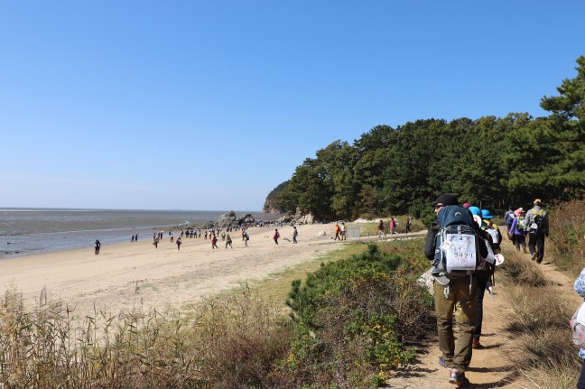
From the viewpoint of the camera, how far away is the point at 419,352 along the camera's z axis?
16.8 ft

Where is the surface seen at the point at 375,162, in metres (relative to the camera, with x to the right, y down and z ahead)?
(12.83, -5.03, 66.67)

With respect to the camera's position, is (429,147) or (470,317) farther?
(429,147)

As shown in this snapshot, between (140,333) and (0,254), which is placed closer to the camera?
(140,333)

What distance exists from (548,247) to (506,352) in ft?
27.6

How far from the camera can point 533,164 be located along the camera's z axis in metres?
33.2

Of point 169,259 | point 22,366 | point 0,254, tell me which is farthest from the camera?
point 0,254

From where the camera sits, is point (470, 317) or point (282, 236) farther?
point (282, 236)

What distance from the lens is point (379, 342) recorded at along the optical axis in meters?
4.78

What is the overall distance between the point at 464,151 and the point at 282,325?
46.4 m

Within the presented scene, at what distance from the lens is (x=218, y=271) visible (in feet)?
66.1

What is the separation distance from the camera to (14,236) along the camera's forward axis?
5437cm

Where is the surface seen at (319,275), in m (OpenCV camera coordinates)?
(0.44, 1.34, 7.16)

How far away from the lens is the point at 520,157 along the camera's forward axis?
109 feet

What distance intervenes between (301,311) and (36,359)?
297cm

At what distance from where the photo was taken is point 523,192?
42.5 m

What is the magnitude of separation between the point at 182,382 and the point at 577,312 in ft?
11.5

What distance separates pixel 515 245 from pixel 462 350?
1093 centimetres

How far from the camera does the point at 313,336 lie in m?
4.79

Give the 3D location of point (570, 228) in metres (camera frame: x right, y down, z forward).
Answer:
(7.34, 0.91, 11.19)

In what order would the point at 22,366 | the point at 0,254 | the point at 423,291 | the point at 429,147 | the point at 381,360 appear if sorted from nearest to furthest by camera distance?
the point at 22,366
the point at 381,360
the point at 423,291
the point at 0,254
the point at 429,147

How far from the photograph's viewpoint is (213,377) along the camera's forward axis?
465 cm

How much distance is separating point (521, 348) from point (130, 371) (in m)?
4.18
